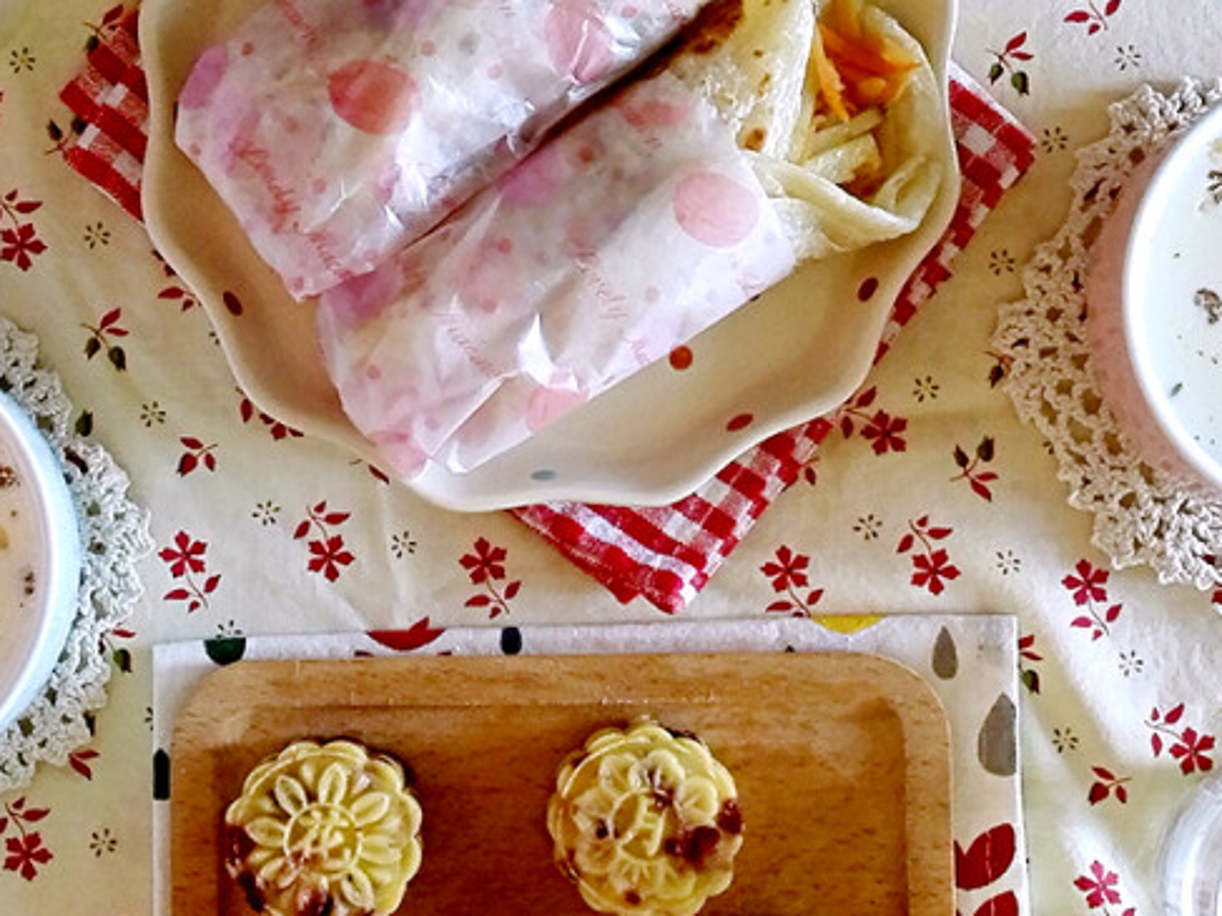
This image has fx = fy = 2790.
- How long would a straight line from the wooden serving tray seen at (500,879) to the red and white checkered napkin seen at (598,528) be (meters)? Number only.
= 0.094
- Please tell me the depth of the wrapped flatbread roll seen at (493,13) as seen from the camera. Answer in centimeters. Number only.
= 67.1
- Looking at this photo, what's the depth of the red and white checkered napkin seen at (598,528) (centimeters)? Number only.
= 71.4
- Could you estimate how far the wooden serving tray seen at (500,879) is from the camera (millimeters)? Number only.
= 715
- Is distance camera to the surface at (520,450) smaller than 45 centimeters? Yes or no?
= No
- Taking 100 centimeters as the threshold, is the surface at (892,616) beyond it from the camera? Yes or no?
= No
